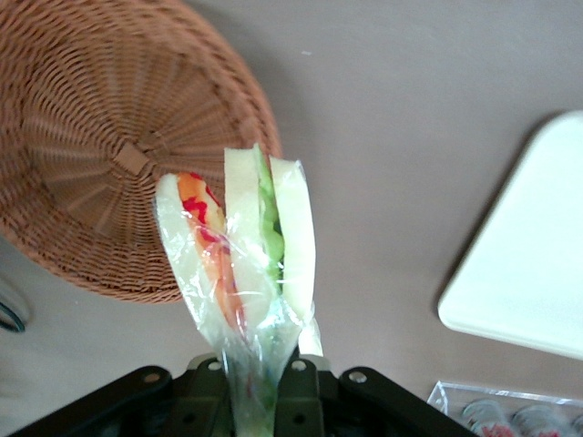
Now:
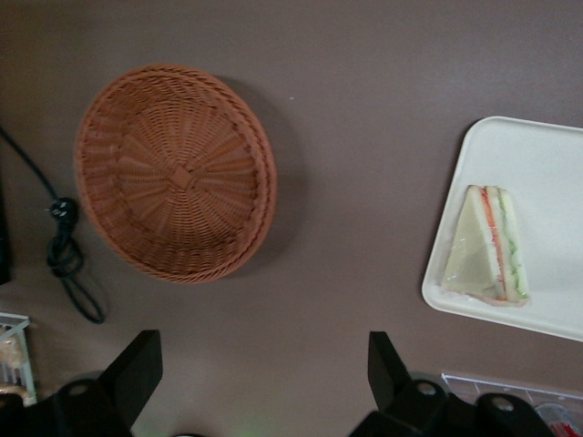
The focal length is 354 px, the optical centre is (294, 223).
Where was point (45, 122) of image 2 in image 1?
out of view
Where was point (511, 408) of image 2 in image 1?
on the gripper
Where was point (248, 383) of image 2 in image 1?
hidden
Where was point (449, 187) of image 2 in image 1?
[496, 194]
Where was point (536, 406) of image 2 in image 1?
[524, 409]
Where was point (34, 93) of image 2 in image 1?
out of view
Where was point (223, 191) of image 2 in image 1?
hidden
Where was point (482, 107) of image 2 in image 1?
[566, 97]
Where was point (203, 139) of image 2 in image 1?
[166, 105]
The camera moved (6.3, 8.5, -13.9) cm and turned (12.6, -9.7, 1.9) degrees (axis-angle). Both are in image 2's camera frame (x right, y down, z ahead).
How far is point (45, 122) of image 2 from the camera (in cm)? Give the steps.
Match in image 1: out of view, so can't triangulate
Estimated depth: about 54.1 cm
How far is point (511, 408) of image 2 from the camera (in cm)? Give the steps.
Match in image 1: it moves with the camera, so can't triangulate
Estimated depth: about 9.3 cm
